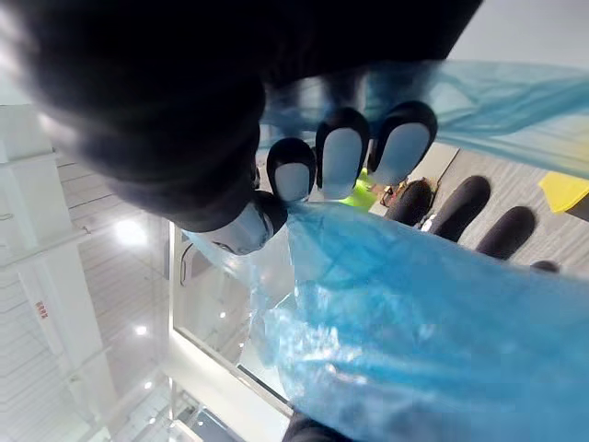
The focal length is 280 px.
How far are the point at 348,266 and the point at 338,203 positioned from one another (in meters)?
0.029

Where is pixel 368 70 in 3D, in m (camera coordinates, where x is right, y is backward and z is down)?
(0.025, -0.085, -0.049)

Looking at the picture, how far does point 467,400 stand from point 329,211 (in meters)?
0.084

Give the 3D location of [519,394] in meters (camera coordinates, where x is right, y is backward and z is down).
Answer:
(0.062, -0.072, 0.043)

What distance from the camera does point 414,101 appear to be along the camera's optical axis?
0.093m

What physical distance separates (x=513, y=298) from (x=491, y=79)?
3.35 inches

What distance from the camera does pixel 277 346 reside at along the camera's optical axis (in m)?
0.128

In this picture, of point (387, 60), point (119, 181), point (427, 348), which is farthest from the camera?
point (427, 348)

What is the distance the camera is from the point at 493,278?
11.6cm

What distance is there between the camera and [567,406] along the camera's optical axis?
8.5cm

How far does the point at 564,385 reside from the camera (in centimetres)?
8.6

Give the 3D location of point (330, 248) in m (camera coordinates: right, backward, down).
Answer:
(0.019, -0.118, 0.007)

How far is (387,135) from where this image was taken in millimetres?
95

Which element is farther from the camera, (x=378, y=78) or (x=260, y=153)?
(x=260, y=153)

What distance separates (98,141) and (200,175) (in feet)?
0.062

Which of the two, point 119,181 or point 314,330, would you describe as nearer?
point 119,181

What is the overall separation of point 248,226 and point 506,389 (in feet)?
0.297

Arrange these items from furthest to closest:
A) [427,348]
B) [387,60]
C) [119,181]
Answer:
[427,348] → [387,60] → [119,181]

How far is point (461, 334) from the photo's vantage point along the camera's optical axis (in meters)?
0.106

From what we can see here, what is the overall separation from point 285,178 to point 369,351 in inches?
2.89

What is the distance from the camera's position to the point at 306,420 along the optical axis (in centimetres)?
11.9

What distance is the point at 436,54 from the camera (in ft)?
0.276
